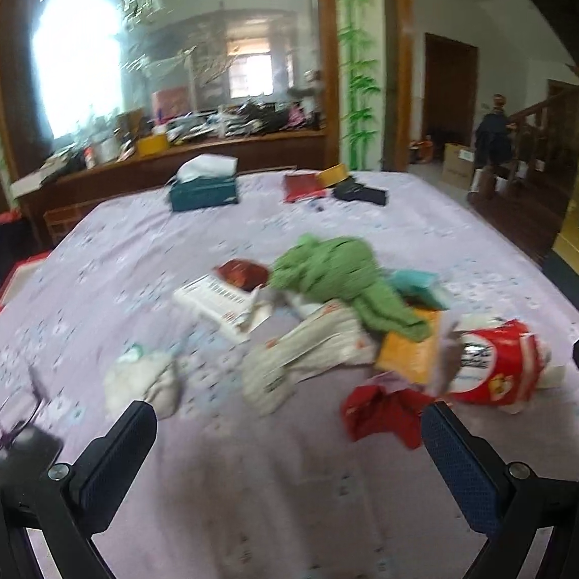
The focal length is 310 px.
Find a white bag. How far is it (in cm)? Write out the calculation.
Position in the image: (307, 356)
Endpoints: (241, 391), (362, 326)
Span in pixels = sqrt((362 - 241)^2 + (391 - 326)^2) = 137 px
Physical span ≈ 12.0 cm
Depth = focal length * physical span / span in pixels = 310 * 12.0 / 137 = 27.2 cm
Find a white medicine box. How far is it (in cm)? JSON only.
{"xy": [220, 300], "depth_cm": 34.8}
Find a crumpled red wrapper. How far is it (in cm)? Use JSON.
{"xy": [383, 412], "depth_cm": 20.7}
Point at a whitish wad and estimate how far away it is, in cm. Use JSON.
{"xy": [144, 382], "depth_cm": 21.8}
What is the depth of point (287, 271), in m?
0.296
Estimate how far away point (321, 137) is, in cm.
89.3
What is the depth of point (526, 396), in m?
0.220
